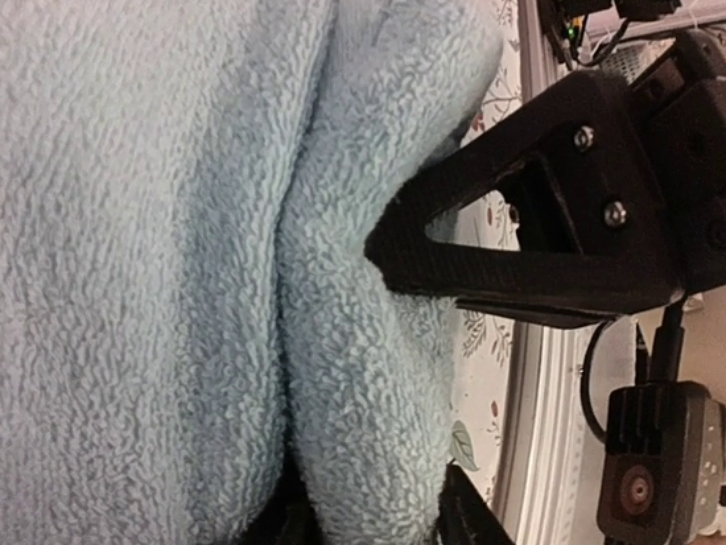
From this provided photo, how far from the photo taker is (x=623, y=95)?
9.9cm

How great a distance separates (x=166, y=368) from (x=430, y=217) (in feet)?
0.206

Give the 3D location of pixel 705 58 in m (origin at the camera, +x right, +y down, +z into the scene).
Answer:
(0.084, -0.052, 0.079)

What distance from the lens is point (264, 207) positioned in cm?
8.1

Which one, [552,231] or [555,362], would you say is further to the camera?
[555,362]

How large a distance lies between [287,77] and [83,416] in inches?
2.92

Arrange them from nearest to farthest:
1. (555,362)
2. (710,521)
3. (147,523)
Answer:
(147,523)
(710,521)
(555,362)

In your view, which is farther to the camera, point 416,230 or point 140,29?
point 416,230

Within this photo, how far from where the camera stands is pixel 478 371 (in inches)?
6.98

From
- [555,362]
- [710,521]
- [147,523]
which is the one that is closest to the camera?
[147,523]

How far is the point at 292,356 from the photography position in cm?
7.9

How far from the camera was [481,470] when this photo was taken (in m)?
0.175

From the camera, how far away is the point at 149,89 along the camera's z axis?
0.071m

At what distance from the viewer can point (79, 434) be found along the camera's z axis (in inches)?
2.22

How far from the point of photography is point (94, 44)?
0.062 meters

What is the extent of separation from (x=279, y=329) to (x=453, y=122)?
0.056 metres

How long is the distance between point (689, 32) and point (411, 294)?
0.098 meters

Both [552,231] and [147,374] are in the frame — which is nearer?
[147,374]

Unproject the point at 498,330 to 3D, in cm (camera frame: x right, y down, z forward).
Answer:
(6.1, 2.7, 19.6)

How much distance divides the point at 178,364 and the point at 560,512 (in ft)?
0.976

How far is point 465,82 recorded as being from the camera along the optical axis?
8.5cm

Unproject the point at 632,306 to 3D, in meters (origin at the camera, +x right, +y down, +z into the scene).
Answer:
(0.064, 0.009, 0.093)

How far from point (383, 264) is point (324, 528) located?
54mm
